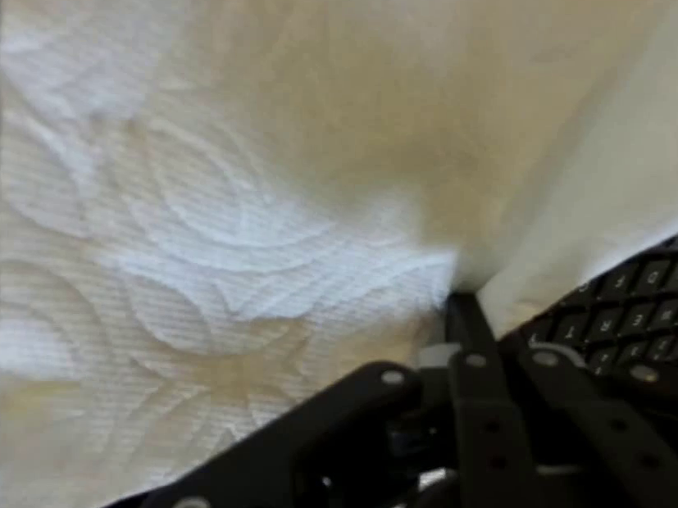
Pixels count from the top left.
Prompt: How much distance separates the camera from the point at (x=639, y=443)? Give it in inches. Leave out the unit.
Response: 3.6

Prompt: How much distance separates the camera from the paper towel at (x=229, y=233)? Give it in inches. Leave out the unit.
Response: 5.6

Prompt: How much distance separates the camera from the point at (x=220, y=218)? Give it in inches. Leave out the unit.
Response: 5.5

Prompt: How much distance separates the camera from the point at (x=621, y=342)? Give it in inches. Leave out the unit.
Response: 10.4

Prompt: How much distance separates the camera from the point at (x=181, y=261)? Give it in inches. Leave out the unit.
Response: 5.6

